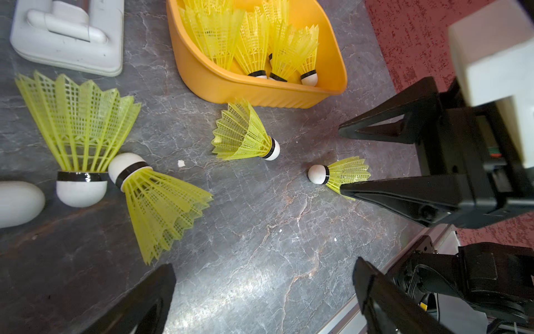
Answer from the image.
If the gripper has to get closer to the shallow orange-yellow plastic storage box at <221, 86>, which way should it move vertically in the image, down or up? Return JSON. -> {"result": "up"}
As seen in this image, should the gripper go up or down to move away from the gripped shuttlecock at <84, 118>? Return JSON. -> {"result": "down"}
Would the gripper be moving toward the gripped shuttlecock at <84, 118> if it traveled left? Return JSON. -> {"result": true}
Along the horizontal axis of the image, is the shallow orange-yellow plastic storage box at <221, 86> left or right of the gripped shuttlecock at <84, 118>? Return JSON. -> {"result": "right"}
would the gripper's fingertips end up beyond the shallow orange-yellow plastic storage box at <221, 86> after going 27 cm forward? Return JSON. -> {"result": true}
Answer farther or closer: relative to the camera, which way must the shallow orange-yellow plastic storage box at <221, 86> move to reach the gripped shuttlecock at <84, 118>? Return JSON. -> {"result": "closer"}
